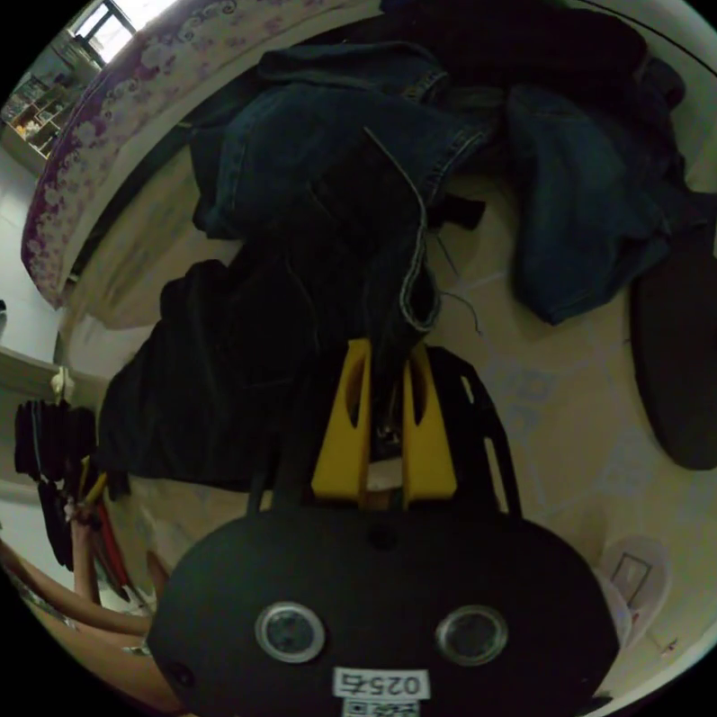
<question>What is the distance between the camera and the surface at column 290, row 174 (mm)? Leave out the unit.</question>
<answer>173</answer>
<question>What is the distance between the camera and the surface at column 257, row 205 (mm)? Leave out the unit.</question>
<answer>196</answer>
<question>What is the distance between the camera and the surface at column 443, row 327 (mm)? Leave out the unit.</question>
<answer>191</answer>
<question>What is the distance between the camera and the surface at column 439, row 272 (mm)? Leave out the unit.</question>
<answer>199</answer>
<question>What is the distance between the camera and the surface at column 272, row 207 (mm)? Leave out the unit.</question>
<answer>196</answer>
